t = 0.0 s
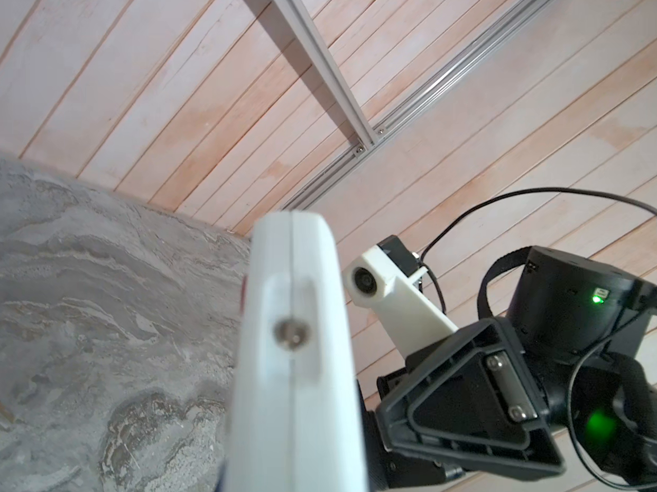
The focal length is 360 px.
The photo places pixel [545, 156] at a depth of seventy-six centimetres.
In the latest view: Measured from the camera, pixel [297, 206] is ninety-one centimetres away.
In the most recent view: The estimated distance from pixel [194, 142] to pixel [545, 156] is sixty-eight centimetres.
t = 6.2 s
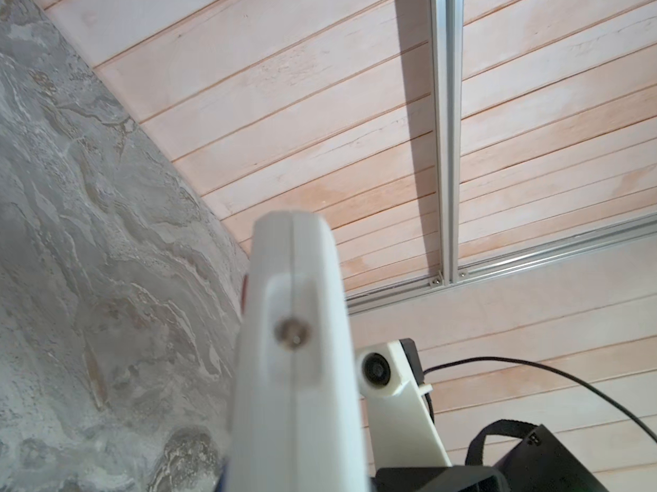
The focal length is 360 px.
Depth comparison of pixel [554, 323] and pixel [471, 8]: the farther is pixel [554, 323].
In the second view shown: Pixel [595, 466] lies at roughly seventy centimetres from the camera.
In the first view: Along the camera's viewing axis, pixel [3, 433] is twenty-five centimetres out.
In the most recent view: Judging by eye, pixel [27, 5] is twenty-nine centimetres from the camera.
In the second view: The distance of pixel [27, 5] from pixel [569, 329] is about one hundred centimetres.
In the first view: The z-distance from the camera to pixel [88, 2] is thirty-six centimetres.
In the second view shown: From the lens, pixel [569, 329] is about eighty-one centimetres away.
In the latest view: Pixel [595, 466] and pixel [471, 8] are seventy-five centimetres apart.
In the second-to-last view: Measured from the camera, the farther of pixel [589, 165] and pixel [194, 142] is pixel [589, 165].
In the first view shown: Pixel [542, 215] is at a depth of seventy-five centimetres.
